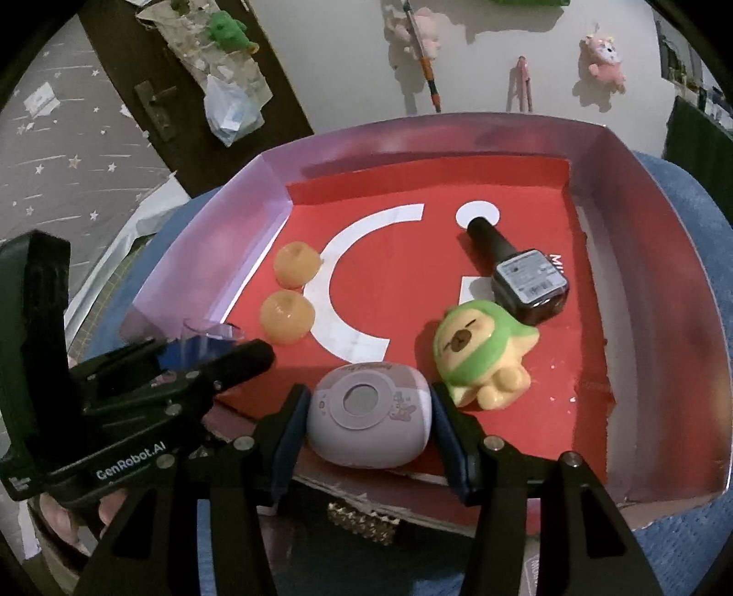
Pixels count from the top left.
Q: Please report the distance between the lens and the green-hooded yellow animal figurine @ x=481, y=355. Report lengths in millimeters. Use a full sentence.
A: The z-distance from the camera to the green-hooded yellow animal figurine @ x=481, y=355 is 99 millimeters.
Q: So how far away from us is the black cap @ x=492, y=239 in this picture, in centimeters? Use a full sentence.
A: In camera coordinates, the black cap @ x=492, y=239 has a depth of 14.8 centimeters.
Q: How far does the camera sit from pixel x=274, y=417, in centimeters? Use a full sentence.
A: Along the camera's viewing axis, pixel x=274, y=417 is 9.1 centimeters out.
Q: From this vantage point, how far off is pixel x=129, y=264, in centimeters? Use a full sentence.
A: Relative to the camera, pixel x=129, y=264 sits at a depth of 55.8 centimeters.
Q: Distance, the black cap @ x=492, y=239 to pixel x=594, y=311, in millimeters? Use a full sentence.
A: Between the black cap @ x=492, y=239 and pixel x=594, y=311, the distance is 73 millimeters.
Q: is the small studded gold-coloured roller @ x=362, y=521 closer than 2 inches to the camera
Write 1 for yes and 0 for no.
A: 0
